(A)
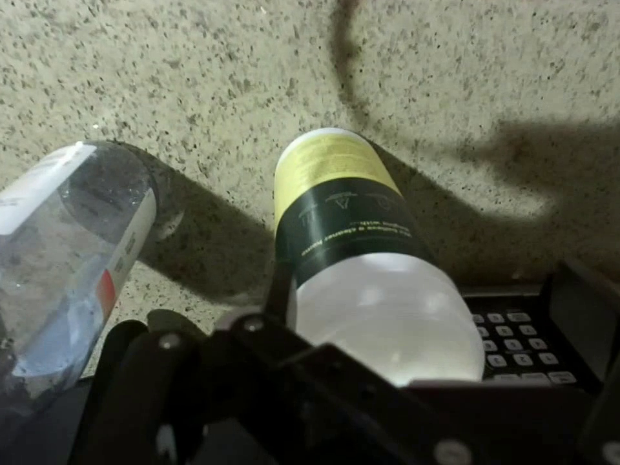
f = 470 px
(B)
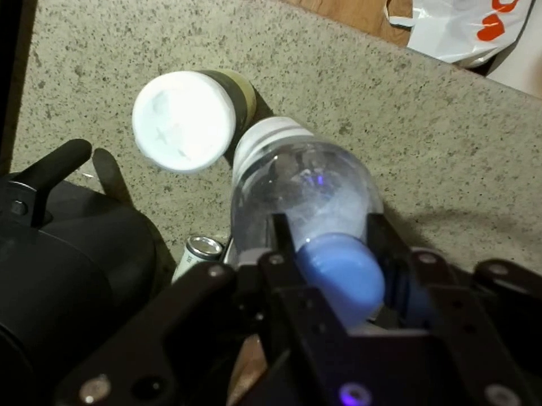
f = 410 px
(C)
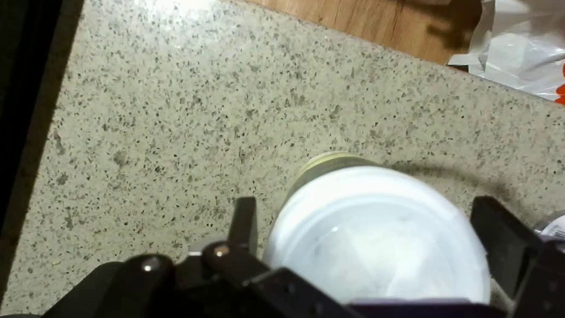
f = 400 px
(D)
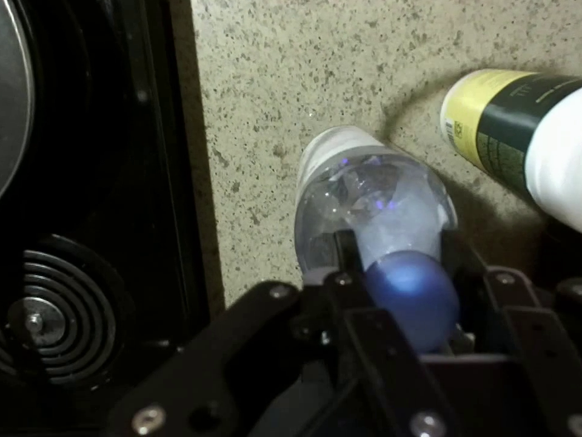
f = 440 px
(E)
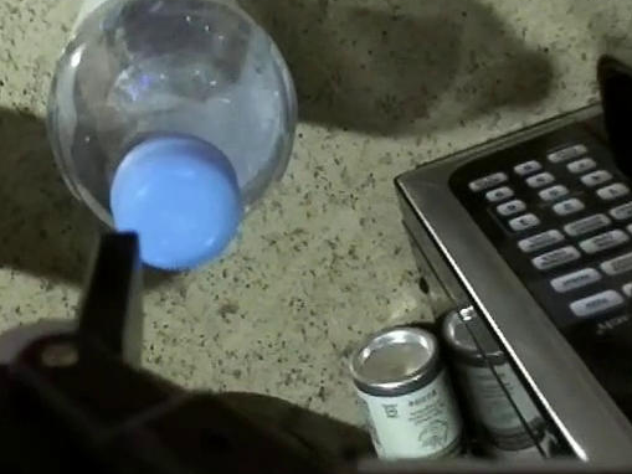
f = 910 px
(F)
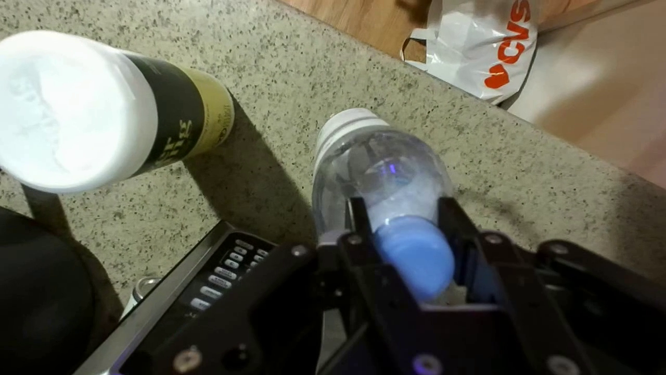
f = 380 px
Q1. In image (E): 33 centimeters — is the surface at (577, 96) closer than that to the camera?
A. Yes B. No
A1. B

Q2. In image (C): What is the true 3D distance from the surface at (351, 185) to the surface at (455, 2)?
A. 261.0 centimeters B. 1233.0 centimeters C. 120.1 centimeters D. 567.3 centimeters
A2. C

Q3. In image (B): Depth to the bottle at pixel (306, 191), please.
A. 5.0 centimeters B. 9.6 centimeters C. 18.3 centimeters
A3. C

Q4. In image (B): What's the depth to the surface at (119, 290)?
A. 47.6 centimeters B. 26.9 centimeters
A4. A

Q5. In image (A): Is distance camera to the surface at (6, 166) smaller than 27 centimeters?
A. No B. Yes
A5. A

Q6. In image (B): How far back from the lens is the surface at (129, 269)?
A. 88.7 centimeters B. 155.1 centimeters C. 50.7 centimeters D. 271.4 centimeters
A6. C

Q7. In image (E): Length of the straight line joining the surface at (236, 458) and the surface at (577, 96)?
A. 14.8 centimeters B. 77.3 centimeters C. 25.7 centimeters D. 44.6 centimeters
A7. D

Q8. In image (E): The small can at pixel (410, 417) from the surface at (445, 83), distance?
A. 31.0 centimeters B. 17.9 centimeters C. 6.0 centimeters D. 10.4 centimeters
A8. B

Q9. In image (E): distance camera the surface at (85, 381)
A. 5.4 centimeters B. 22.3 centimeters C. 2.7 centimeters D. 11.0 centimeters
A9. D

